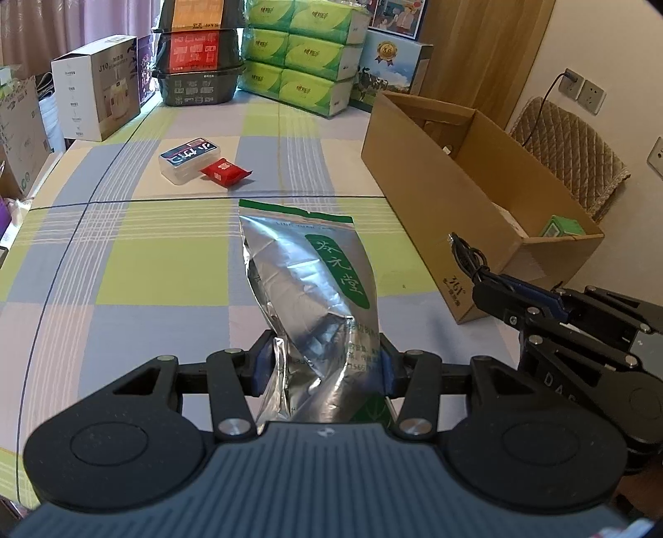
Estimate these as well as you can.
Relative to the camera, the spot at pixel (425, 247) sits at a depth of 14 in.
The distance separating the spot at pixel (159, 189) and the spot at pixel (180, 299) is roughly 8 in.
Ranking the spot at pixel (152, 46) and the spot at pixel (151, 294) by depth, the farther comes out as the spot at pixel (152, 46).
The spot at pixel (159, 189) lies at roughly 15 in from the camera.
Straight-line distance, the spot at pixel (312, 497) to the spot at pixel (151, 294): 12 in.
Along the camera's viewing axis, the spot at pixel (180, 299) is 11 in out.
